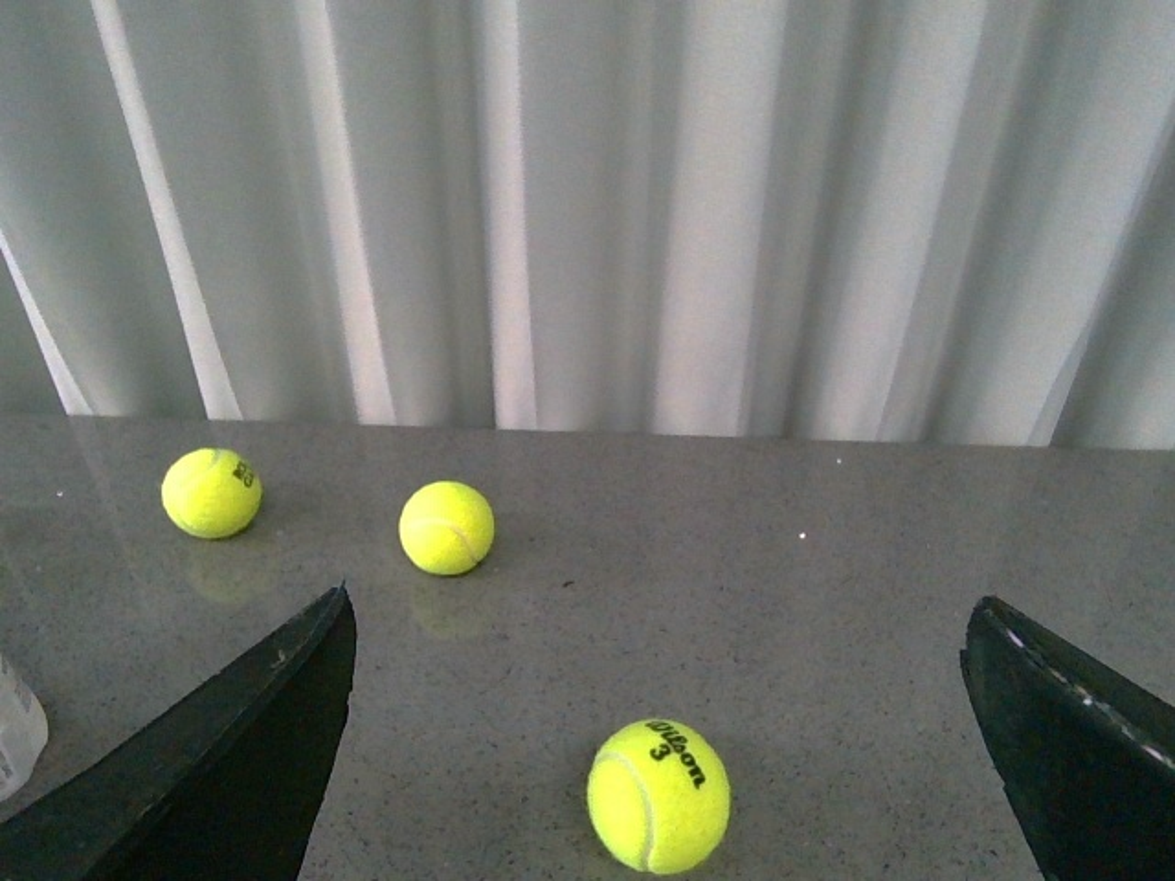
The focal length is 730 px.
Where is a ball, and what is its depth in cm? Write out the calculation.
Location: (658, 788)
Edge pixels: (588, 796), (729, 796)
Size in the image = 729 − 588 = 141 px
Real size ≈ 6.6 cm
Depth = focal length × real size / size in the image = 730 × 6.6 / 141 = 34.2 cm
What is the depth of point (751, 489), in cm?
64.4
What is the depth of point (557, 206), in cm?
62.1
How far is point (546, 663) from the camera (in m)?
0.461
